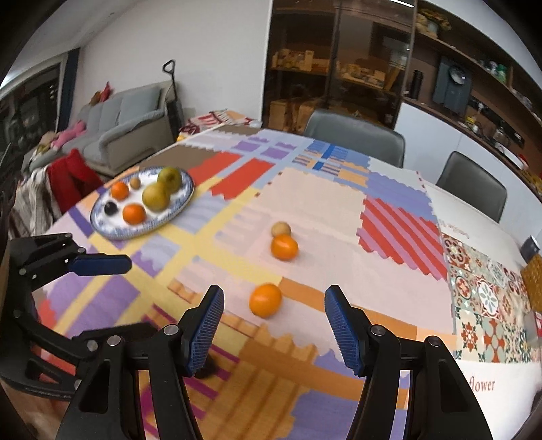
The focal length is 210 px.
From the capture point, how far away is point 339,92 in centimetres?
104.6

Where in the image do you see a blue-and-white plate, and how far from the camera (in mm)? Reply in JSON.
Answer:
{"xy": [184, 200], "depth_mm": 326}

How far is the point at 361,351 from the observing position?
0.214 feet

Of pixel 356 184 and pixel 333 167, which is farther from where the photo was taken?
pixel 333 167

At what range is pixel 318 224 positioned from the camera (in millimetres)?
329

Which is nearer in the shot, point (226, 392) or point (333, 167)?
point (226, 392)

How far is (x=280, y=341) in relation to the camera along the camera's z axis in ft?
0.639

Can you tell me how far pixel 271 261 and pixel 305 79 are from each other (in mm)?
1338

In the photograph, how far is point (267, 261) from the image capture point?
10.57 inches

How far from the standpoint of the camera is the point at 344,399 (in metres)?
0.149

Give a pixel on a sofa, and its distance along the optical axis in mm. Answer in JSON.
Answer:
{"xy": [125, 125], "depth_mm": 1311}

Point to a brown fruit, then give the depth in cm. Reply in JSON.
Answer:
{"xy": [281, 229], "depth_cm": 28.2}

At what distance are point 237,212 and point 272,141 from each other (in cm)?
35.6

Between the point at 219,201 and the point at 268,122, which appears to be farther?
the point at 268,122

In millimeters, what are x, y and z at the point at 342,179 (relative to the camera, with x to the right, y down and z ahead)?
(157, -124, 454)

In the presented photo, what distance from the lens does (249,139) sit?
0.591m

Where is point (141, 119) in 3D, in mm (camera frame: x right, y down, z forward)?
(-1243, -1060, 1442)

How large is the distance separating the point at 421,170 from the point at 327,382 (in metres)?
1.204

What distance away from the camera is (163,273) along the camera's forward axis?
237mm

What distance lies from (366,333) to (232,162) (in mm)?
464
